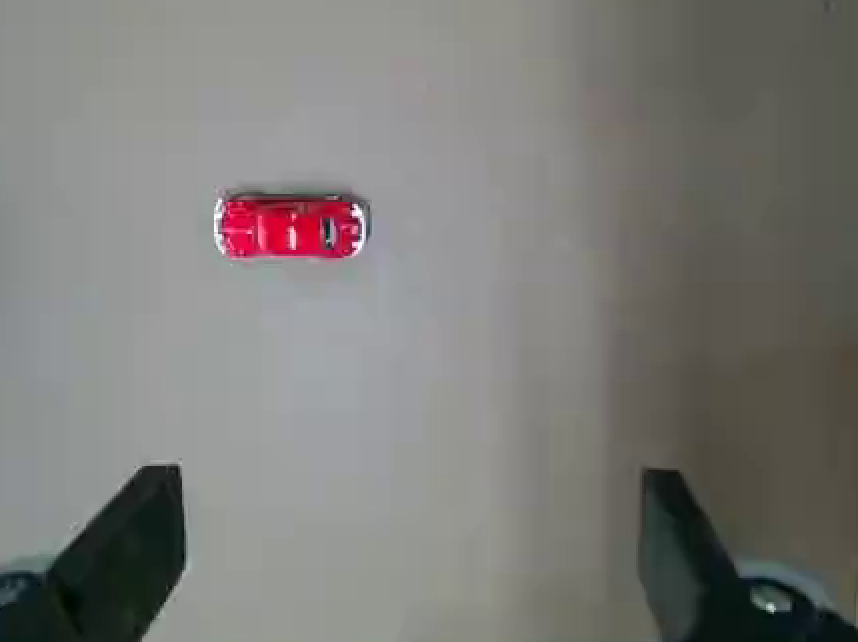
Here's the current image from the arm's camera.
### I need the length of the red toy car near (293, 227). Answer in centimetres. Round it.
12 cm

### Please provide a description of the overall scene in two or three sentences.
The photo shows a small red toy car with pale ends on a plain greyish surface, viewed from above. Two dark gripper fingers are visible at the lower left and lower right edges. The right side of the surface appears darker and browner than the left.

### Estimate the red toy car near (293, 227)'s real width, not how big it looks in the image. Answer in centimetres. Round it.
5 cm

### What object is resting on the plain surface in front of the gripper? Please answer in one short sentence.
A red toy car is on the plain surface.

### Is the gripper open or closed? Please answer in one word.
Open

